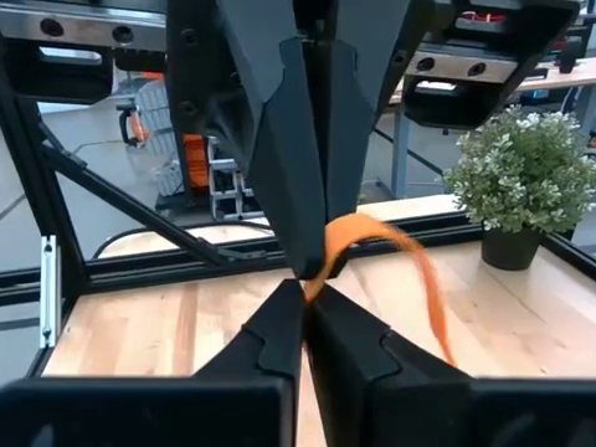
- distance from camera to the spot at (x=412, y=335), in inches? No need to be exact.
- 19 in
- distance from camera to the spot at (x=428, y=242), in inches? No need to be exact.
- 26 in
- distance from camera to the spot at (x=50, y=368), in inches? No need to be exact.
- 18 in
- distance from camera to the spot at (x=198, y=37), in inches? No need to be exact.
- 4 in
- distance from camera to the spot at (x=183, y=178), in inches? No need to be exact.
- 100 in
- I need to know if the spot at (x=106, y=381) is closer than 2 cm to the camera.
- no
